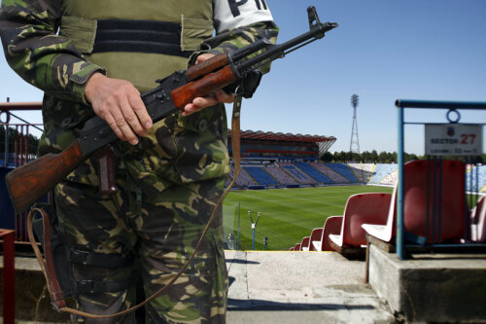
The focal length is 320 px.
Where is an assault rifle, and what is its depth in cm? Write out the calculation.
Position in the image: (157, 109)
Edges: (9, 191), (335, 24)
Size in pixels = sqrt((335 - 9)^2 + (191 - 24)^2) = 366 px
Actual size ≈ 86.3 cm
Depth = focal length * actual size / size in pixels = 320 * 86.3 / 366 = 75.5 cm
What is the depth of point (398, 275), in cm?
119.1
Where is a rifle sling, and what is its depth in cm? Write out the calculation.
Position in the image: (47, 234)
Edges: (49, 291), (239, 157)
Size in pixels = sqrt((239 - 49)^2 + (291 - 157)^2) = 232 px
Actual size ≈ 59.7 cm
Depth = focal length * actual size / size in pixels = 320 * 59.7 / 232 = 82.3 cm
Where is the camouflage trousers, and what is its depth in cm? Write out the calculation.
Position in the image: (146, 250)
Edges: (58, 217), (225, 281)
Size in pixels = sqrt((225 - 58)^2 + (281 - 217)^2) = 179 px
Actual size ≈ 42.1 cm
Depth = focal length * actual size / size in pixels = 320 * 42.1 / 179 = 75.3 cm
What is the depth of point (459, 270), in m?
1.19
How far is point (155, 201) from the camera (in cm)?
74.9
